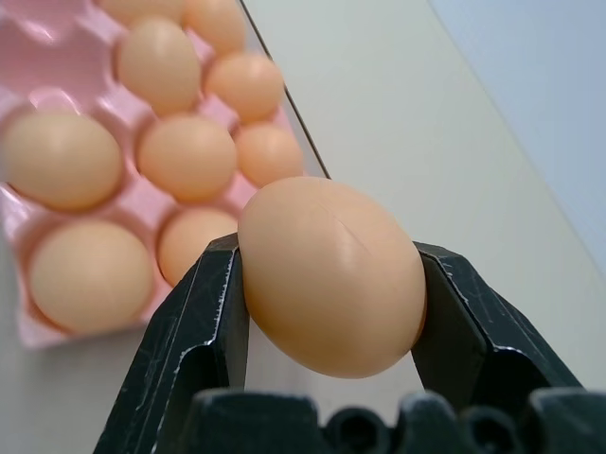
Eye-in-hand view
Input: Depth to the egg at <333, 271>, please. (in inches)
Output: 2.9 inches.
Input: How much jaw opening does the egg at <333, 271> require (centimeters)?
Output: 3.8 centimeters.
